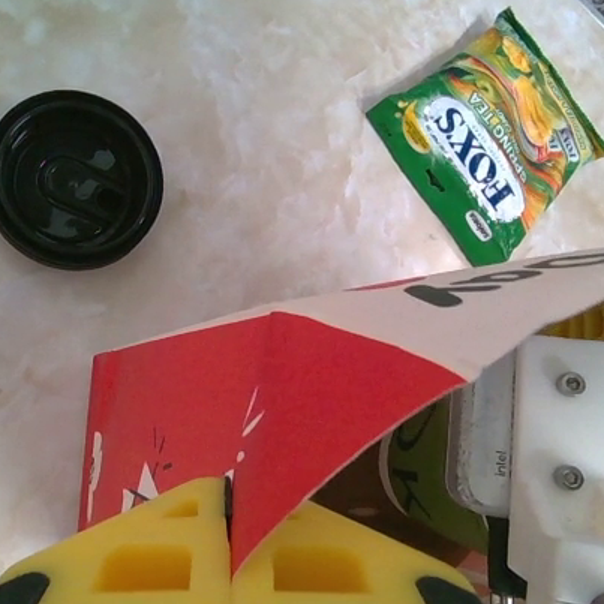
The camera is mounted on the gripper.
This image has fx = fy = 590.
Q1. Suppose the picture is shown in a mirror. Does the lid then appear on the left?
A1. no

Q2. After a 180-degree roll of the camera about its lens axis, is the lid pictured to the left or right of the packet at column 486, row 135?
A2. right

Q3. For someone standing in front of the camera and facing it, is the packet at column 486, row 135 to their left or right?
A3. left

